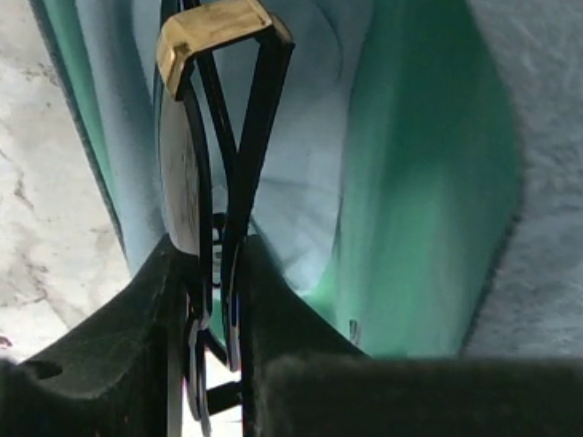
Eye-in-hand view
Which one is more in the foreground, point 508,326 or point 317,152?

point 508,326

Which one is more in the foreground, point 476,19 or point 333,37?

point 476,19

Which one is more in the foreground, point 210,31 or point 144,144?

point 210,31

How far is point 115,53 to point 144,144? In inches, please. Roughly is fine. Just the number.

1

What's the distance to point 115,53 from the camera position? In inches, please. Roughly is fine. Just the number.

5

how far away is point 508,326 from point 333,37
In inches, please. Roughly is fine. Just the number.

3

